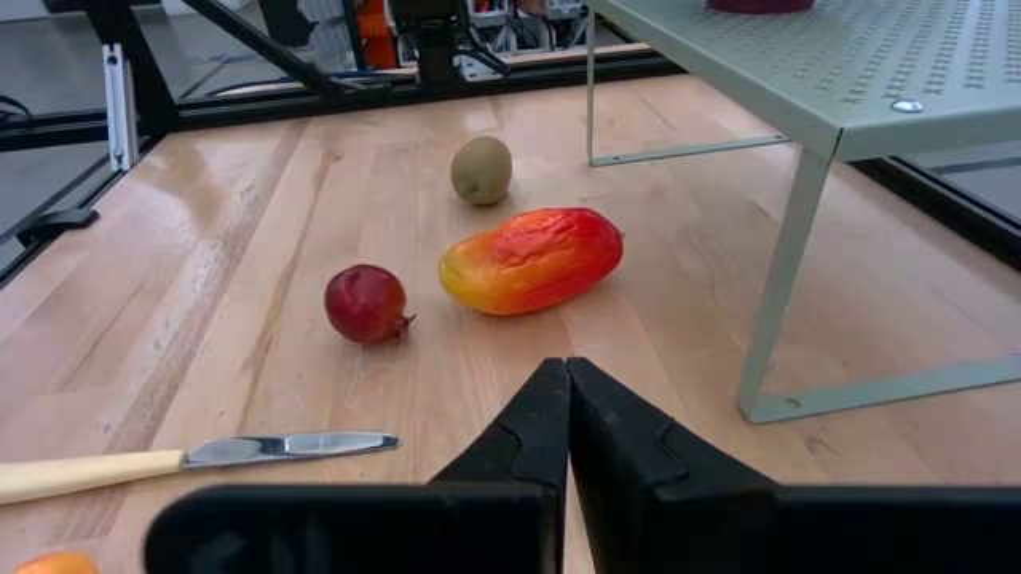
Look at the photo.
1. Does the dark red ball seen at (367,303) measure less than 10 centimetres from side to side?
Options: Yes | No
Yes
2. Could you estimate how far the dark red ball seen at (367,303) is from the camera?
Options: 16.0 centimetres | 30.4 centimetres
30.4 centimetres
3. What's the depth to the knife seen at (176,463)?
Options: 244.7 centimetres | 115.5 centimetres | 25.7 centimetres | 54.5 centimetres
25.7 centimetres
